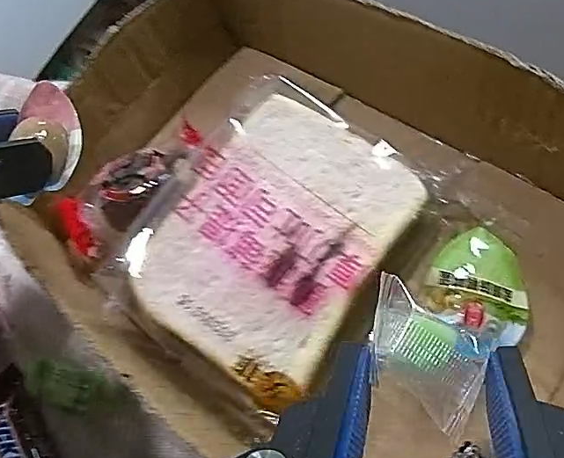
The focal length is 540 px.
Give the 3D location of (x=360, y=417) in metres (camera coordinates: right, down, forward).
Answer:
(0.014, 0.037, 0.101)

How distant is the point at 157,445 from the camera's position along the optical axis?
22.4 centimetres

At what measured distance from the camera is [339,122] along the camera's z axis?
212 mm

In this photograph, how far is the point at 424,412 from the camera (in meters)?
0.190

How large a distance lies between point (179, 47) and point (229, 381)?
7.21 inches

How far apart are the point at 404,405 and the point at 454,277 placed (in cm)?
5.3

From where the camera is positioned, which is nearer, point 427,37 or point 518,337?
point 518,337

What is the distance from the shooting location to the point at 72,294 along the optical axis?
21.1 cm

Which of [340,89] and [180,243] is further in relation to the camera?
[340,89]

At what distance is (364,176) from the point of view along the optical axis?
0.204 m

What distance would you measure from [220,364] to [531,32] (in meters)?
0.615

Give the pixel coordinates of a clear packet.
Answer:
(442, 363)

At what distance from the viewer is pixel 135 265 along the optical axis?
0.651 feet

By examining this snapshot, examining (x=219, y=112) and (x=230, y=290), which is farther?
(x=219, y=112)

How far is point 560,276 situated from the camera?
196mm

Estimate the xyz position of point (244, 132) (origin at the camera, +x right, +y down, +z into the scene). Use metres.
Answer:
(-0.015, -0.037, 0.207)

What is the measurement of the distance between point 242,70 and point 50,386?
0.645 ft

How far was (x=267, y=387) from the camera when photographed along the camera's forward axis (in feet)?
0.586
